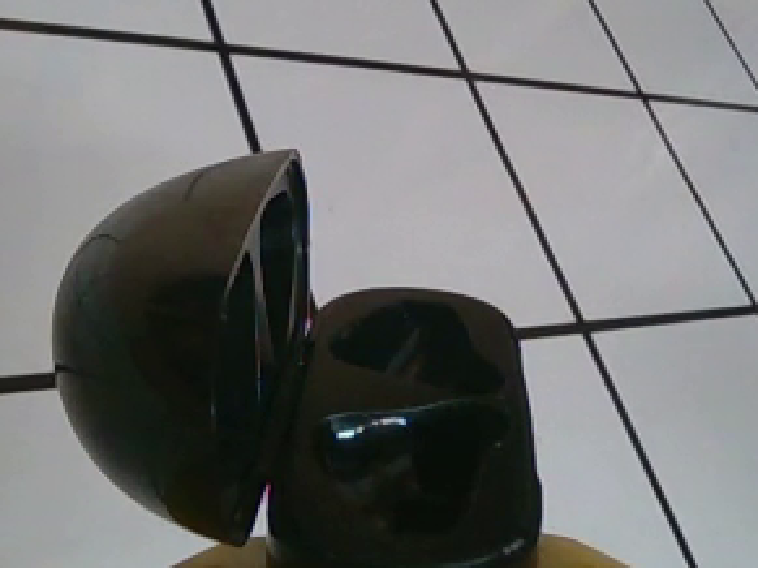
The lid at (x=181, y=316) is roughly 0.021 m across.
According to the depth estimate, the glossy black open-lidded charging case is 0.068 m from the camera.
